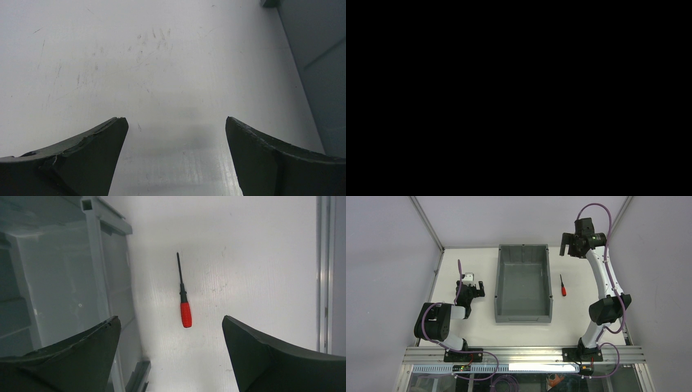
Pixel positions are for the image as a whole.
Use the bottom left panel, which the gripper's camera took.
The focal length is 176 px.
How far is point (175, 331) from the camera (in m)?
0.412
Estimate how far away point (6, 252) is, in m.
0.379
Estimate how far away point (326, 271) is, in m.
0.371
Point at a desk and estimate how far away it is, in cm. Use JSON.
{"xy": [252, 269], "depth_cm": 38.0}
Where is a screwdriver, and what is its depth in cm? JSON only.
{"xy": [182, 290], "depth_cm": 39.0}
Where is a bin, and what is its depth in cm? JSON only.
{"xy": [61, 277], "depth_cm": 40.6}
